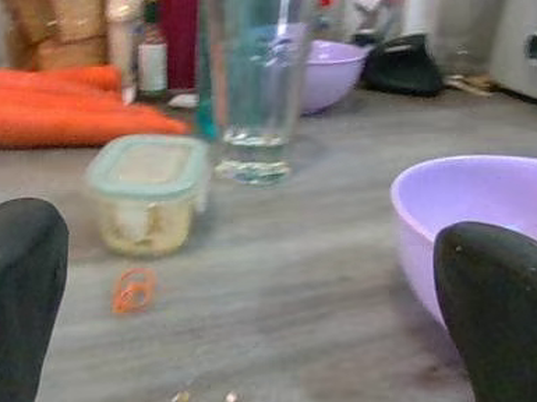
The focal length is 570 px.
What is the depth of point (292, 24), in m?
0.379
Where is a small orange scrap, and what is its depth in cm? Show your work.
Pixel: (134, 291)
Edges: (115, 291), (154, 291)
Apparent size = 154 - 115 = 39 px
Real size ≈ 2.0 cm
Depth = focal length × real size / apparent size = 570 × 2.0 / 39 = 29.2 cm
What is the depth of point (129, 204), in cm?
29.5
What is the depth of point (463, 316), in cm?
9.1
